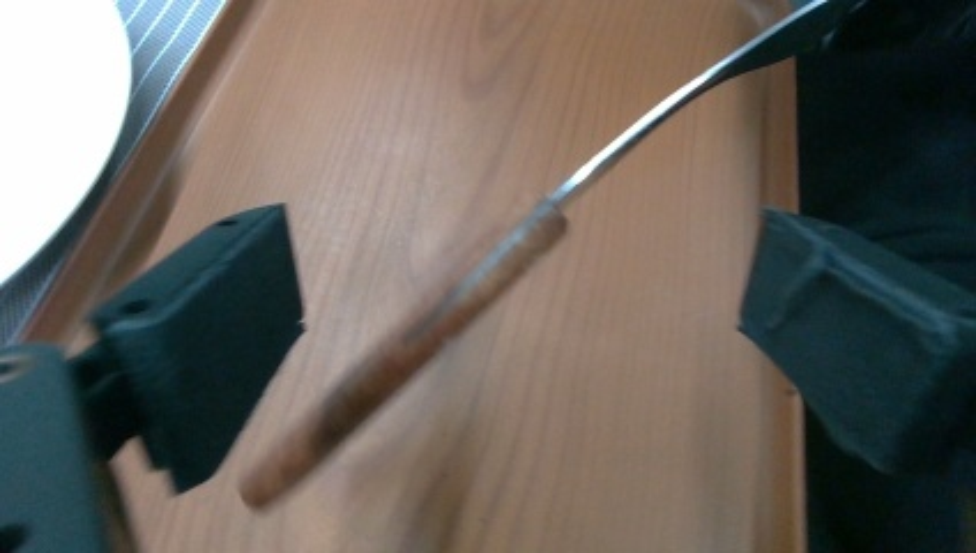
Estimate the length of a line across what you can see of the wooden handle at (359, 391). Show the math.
Real span ≈ 15.2 cm
Opposite edges: (245, 498), (556, 210)
Span in the image = √((556 − 245)² + (498 − 210)²) = 424 px
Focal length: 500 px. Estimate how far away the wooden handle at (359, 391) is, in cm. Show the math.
Depth = focal length × real span ÷ span in the image = 500 × 15.2 ÷ 424 = 17.9 cm
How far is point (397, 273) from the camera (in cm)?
19.2
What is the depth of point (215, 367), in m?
0.07
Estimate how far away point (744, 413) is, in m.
0.18
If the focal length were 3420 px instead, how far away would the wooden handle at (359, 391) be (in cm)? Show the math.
Depth = focal length × real span ÷ span in the image = 3420 × 15.2 ÷ 424 = 122.6 cm
